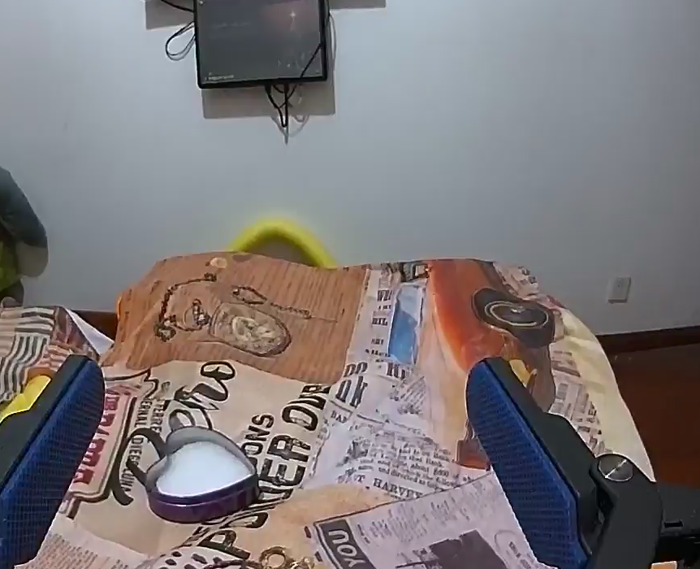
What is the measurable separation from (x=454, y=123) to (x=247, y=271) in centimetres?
88.6

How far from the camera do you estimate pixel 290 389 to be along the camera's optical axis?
616 mm

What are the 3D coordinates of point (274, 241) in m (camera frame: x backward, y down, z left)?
(-1.605, -0.137, 0.242)

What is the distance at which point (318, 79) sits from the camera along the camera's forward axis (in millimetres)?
1383

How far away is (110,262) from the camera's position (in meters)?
1.683

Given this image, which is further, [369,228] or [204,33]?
[369,228]

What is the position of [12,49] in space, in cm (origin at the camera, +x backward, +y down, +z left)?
(-139.0, -85.2, 122.8)

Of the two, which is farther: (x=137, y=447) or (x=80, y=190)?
(x=80, y=190)

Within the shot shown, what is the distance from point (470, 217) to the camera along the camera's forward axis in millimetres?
1591

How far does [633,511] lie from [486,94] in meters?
1.550

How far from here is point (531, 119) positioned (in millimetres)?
1467

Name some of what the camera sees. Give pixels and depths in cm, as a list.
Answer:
- heart-shaped box (204, 479): 42.7 cm

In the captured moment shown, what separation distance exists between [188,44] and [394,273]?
3.392ft

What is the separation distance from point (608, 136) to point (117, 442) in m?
1.635

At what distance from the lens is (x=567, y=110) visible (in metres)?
1.450

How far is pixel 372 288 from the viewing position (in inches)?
37.98

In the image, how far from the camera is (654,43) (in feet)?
4.413

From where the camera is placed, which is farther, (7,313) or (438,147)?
(438,147)
